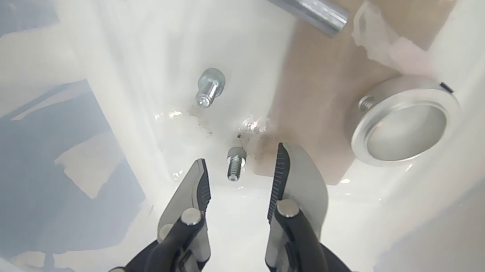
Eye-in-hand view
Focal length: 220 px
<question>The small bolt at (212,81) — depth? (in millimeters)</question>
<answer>104</answer>
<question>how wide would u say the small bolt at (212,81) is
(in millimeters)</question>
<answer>12</answer>
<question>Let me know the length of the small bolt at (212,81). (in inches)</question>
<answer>0.7</answer>
